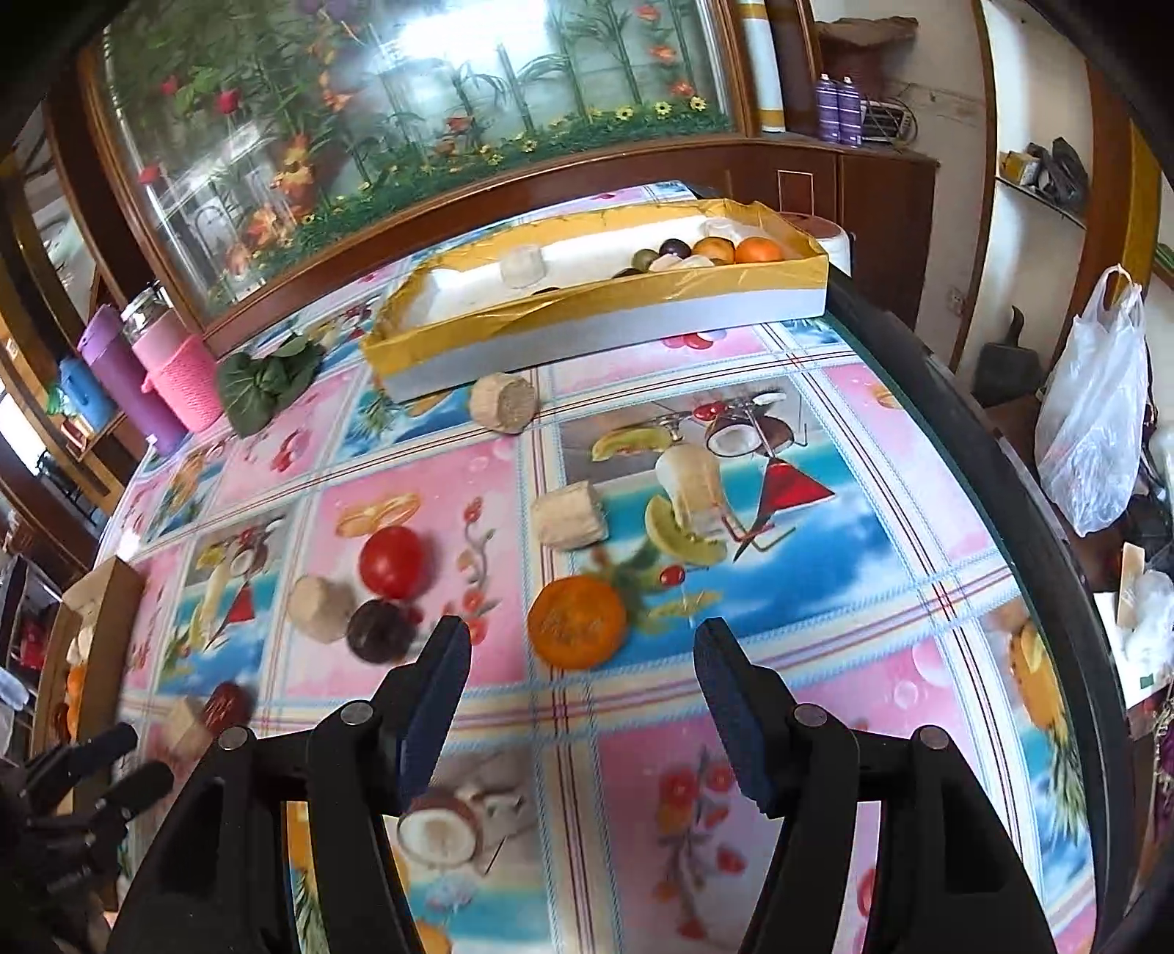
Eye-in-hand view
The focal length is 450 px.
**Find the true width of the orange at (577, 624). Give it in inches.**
~1.2 in.

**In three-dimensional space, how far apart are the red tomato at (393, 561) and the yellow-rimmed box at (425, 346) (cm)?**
~13.4 cm.

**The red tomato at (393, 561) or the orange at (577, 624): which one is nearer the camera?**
The orange.

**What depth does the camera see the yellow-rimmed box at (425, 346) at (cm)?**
~23.6 cm.

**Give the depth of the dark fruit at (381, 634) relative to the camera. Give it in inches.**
~6.1 in.

